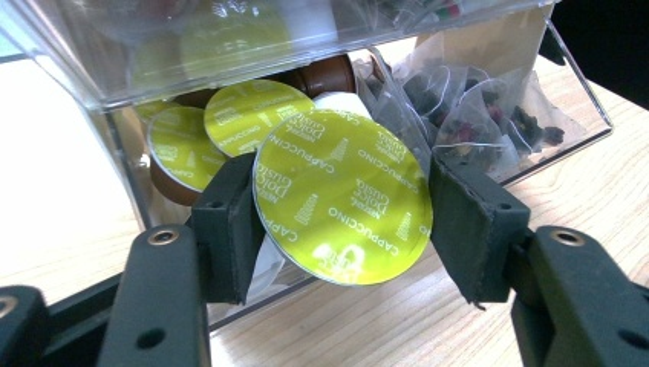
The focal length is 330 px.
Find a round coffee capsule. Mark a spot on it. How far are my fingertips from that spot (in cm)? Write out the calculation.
Where the fingertips would meet: pixel (339, 169), depth: about 10.8 cm
Round coffee capsule: pixel (342, 187), depth: about 8.2 cm
Forward = object depth - fingertip depth = 8.2 - 10.8 = -2.6 cm
Right of the fingertips: about 0.0 cm
Down from the fingertips: about 0.6 cm
Distance = sqrt(forward^2 + right^2 + down^2) = sqrt((-2.6)^2 + 0.0^2 + 0.6^2) = 2.7 cm
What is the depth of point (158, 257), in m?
0.064
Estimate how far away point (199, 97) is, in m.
0.177
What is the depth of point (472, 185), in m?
0.080
